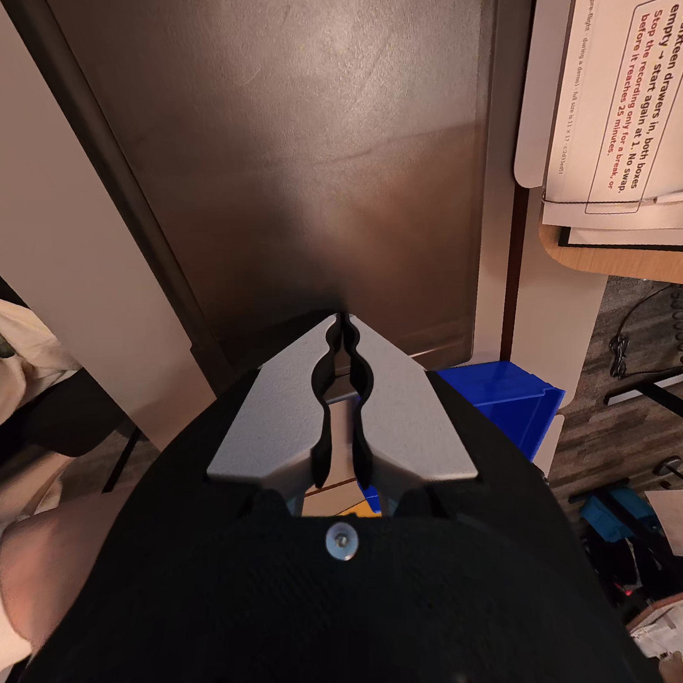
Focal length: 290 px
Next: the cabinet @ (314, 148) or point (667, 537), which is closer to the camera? The cabinet @ (314, 148) is closer to the camera.
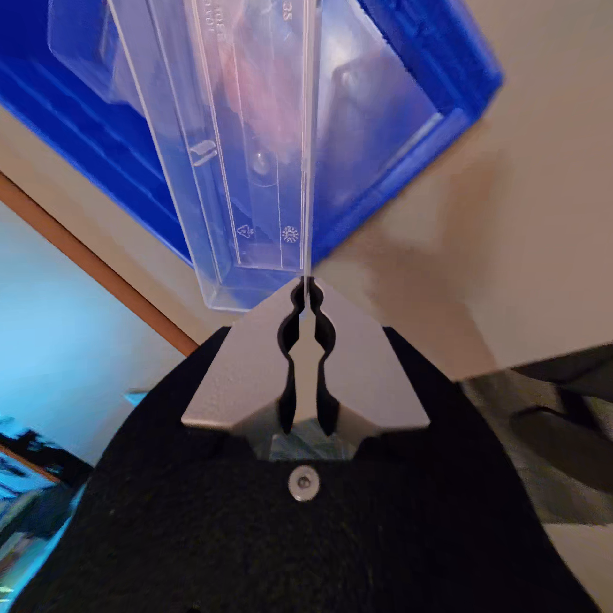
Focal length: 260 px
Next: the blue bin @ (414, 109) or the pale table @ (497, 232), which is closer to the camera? The blue bin is closer to the camera.
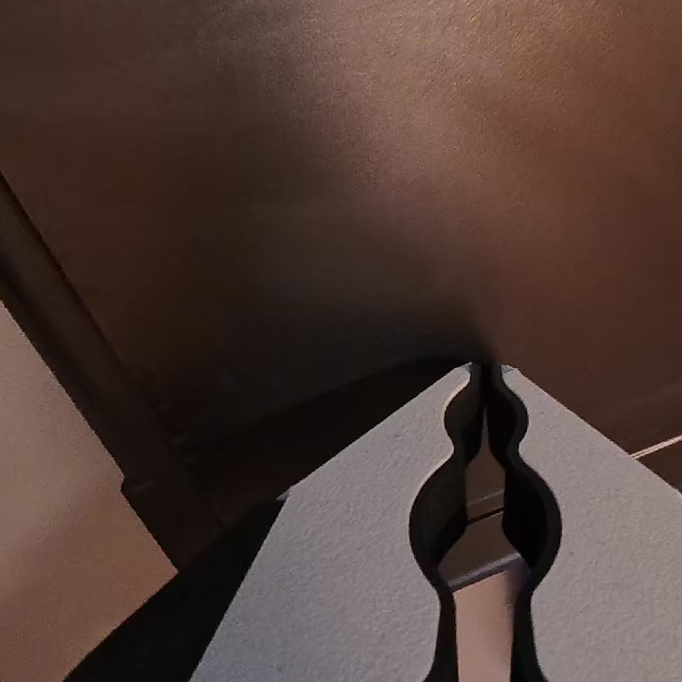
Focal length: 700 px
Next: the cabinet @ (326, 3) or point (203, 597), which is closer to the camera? Point (203, 597) is closer to the camera.
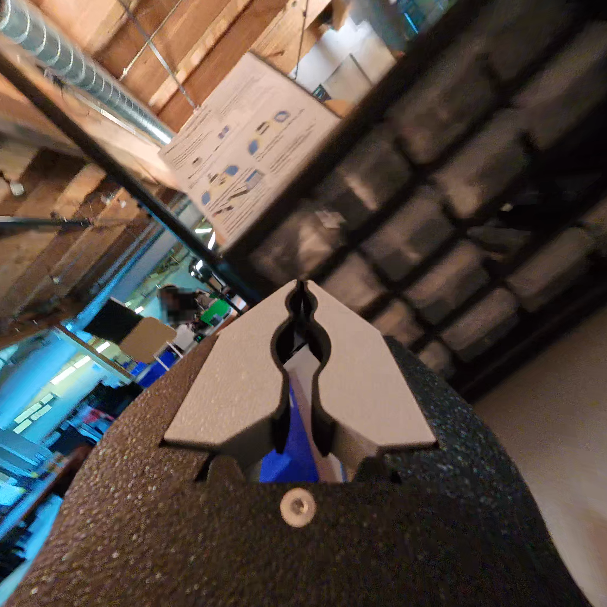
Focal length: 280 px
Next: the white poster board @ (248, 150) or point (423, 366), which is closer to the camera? Point (423, 366) is closer to the camera.
